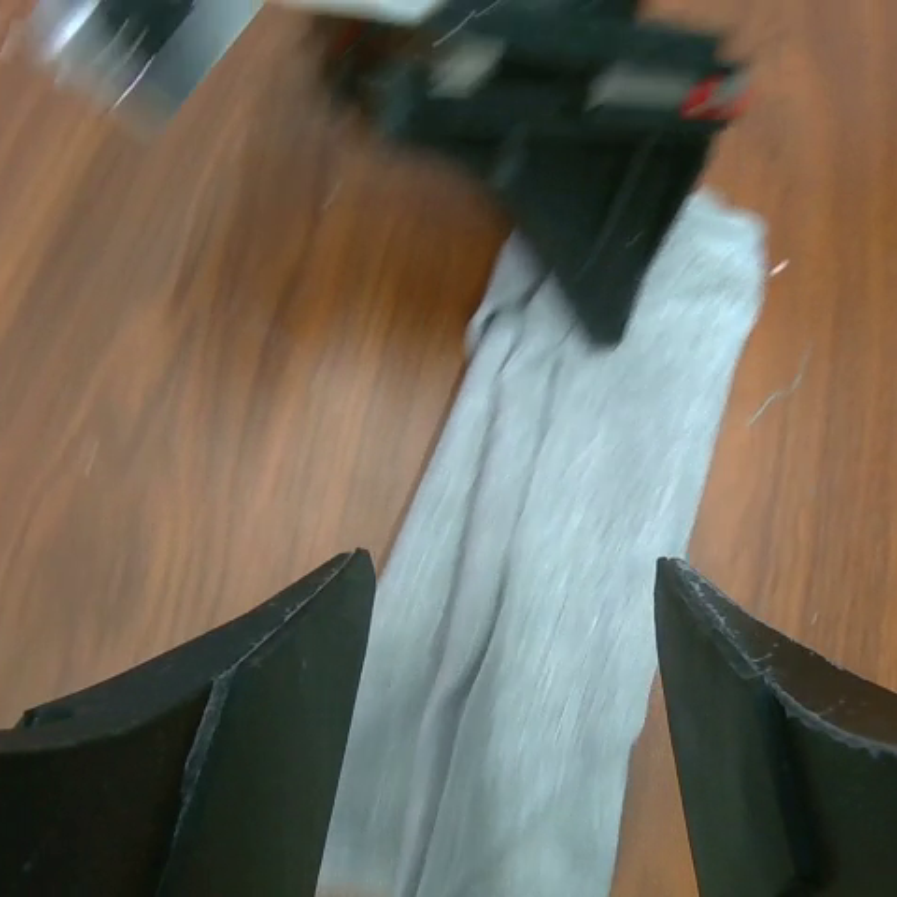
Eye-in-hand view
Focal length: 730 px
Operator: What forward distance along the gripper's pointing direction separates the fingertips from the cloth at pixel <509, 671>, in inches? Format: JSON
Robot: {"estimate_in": 0.9}
